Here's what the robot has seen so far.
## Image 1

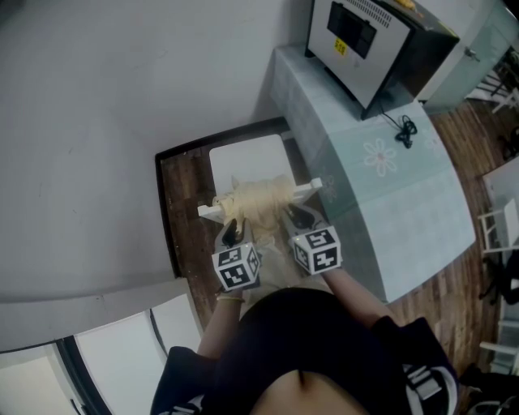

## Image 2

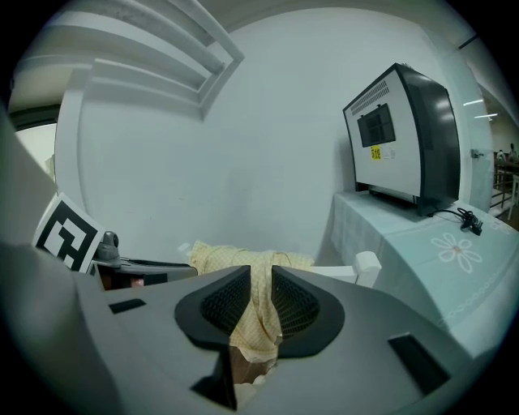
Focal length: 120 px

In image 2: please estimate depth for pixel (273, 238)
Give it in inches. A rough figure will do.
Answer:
40 inches.
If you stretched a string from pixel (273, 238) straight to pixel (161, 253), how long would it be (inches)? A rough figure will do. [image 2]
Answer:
32 inches.
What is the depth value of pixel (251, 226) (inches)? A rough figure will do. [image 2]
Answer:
42 inches.
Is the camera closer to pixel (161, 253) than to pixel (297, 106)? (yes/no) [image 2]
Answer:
Yes.
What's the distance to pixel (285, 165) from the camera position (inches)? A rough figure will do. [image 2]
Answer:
32 inches.
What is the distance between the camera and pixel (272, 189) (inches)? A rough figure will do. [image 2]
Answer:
36 inches.
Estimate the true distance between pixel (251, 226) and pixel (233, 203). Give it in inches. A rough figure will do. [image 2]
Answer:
10 inches.
